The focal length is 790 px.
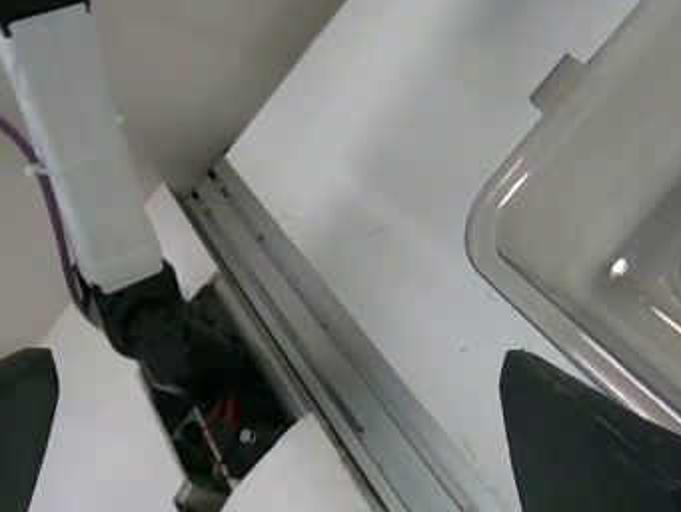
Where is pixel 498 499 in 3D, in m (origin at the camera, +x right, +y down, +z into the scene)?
(0.092, 0.142, 0.460)

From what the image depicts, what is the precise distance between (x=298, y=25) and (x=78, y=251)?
17.23 inches

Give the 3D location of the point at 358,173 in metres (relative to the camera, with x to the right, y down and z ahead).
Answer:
(0.015, -0.070, 0.672)

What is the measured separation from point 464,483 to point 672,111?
0.252 meters

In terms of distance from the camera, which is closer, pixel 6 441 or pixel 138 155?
pixel 6 441

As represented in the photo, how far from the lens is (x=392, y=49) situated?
71.6cm

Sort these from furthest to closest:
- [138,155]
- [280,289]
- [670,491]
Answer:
[138,155] > [280,289] > [670,491]

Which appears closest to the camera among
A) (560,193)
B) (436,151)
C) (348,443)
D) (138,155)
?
(560,193)

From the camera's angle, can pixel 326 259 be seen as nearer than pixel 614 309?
No

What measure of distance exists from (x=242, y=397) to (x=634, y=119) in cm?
35.5

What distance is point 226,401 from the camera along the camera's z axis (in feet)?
2.064

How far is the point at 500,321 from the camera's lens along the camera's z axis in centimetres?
51.1

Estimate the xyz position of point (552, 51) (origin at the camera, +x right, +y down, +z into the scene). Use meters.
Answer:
(0.155, -0.150, 0.583)

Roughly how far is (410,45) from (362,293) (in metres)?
0.239

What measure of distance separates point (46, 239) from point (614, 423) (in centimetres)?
81.4

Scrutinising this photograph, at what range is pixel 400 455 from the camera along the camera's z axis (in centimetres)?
52.0

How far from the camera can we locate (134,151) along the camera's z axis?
845 millimetres

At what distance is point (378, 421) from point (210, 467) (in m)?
0.169

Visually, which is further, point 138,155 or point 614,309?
point 138,155

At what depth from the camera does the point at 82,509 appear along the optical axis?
72.4cm

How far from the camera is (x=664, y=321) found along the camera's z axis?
0.439 m

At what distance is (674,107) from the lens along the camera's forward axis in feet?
1.517

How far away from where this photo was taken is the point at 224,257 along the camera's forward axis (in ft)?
2.479
